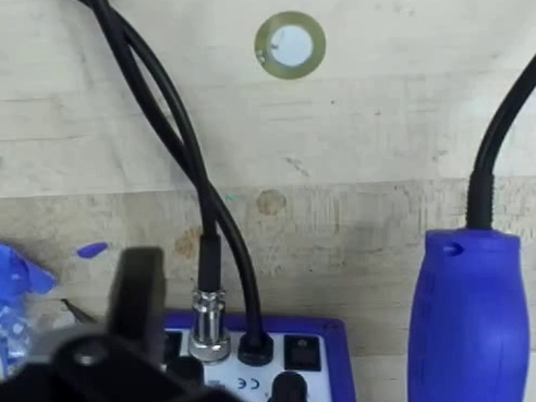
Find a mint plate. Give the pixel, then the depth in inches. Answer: The camera can't see the mint plate from here.
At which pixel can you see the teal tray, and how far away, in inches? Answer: No teal tray in view, so I can't say.
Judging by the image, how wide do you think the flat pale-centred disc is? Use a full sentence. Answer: The flat pale-centred disc measures 1.1 in across.
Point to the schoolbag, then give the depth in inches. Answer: I can't tell, because I don't see any schoolbag.
